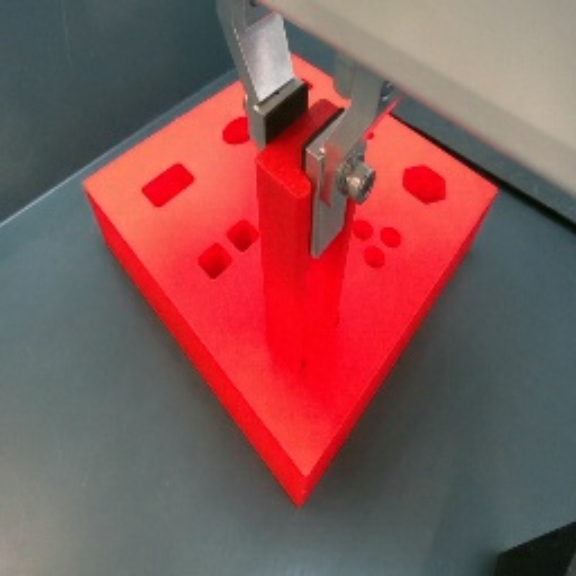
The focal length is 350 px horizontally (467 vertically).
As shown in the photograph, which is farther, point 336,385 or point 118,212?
point 118,212

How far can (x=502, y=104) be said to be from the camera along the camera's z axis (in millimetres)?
62

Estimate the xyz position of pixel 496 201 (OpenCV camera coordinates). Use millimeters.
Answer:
(209, -63, 339)

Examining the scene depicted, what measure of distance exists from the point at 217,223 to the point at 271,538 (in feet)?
0.501

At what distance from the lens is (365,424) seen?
0.763 feet

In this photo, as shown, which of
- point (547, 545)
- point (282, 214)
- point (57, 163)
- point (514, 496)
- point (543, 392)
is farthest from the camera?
point (57, 163)

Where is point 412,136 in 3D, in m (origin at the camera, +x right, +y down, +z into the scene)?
(0.113, -0.099, 0.302)

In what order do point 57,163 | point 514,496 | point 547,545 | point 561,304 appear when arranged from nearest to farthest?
point 547,545 → point 514,496 → point 561,304 → point 57,163

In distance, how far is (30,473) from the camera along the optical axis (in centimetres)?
21.1

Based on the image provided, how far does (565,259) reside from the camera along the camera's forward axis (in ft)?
1.007

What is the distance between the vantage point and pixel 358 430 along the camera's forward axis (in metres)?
0.230

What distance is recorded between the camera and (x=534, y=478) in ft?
0.718

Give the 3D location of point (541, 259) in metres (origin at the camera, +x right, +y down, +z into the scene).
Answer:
(0.228, -0.019, 0.306)

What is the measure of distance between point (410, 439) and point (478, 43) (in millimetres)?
204

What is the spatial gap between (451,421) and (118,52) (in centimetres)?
37.8

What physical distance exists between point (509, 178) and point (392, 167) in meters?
0.145

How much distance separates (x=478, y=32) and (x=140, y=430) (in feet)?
0.759

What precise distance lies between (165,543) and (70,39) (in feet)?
1.048

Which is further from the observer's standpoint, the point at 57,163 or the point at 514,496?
the point at 57,163

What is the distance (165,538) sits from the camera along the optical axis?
0.648ft

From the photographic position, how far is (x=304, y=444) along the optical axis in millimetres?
175

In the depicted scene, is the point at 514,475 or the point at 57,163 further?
the point at 57,163

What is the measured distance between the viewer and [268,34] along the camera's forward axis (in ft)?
0.401
